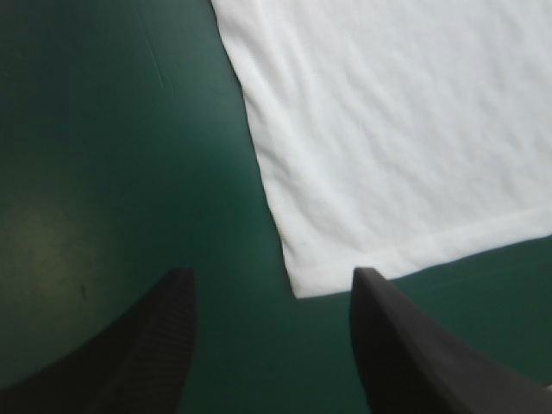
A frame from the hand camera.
The distance between the camera and point 208,109 comes out to 10.2 inches.
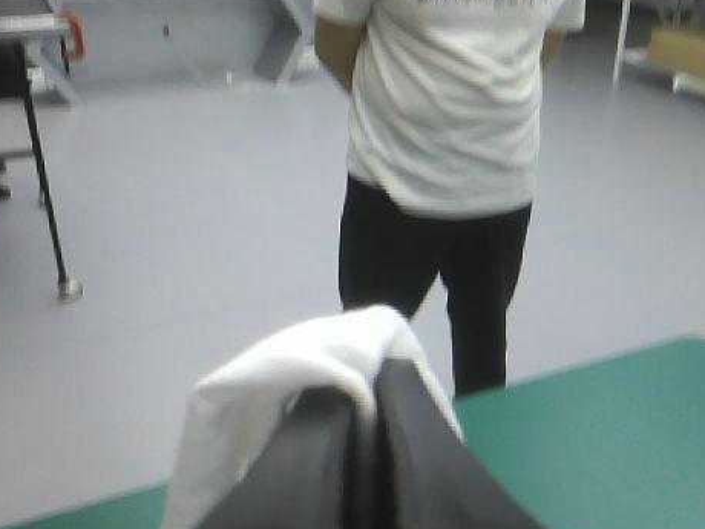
The distance between the camera and point 598,512 comes out to 29.6 inches.
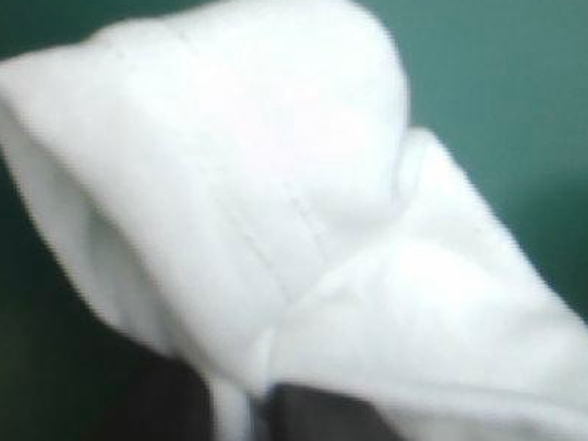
The distance between the camera and point 318,374 comes out to 3.7 inches.
